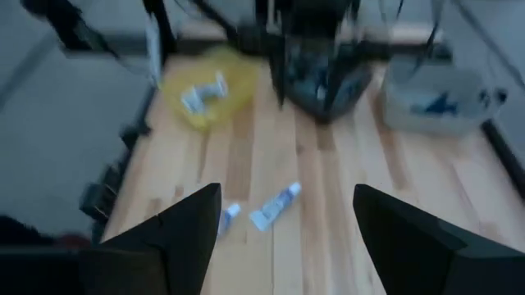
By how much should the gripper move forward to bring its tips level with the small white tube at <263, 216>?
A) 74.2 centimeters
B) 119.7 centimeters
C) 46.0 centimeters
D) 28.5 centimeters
D) 28.5 centimeters
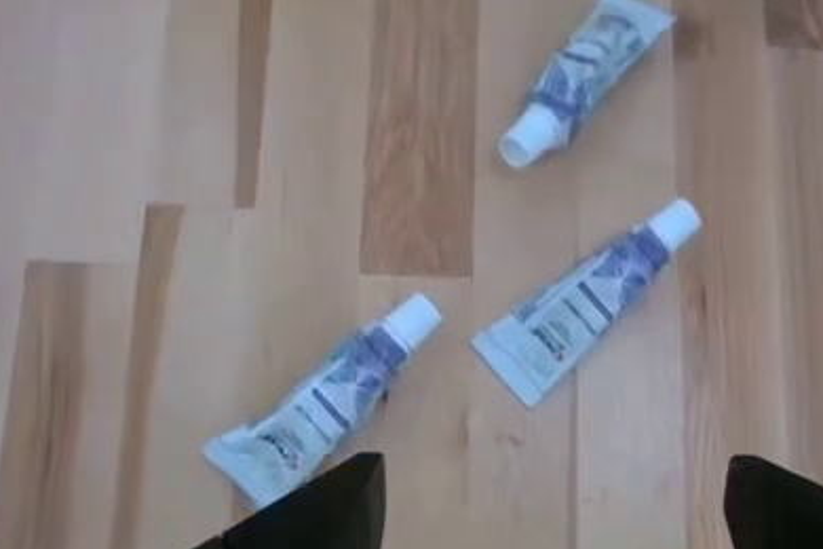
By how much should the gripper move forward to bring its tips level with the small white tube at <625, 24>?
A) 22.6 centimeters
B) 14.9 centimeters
A) 22.6 centimeters
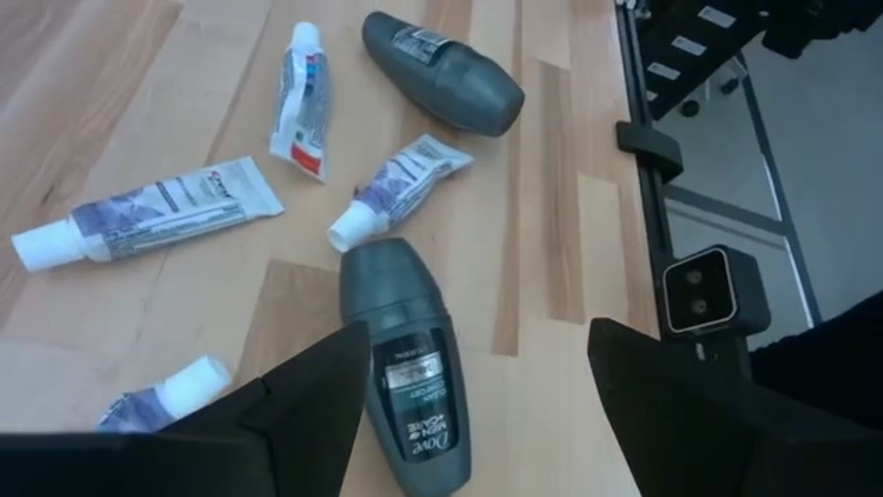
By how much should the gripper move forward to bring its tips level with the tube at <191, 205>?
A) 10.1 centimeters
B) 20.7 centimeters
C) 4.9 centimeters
A) 10.1 centimeters
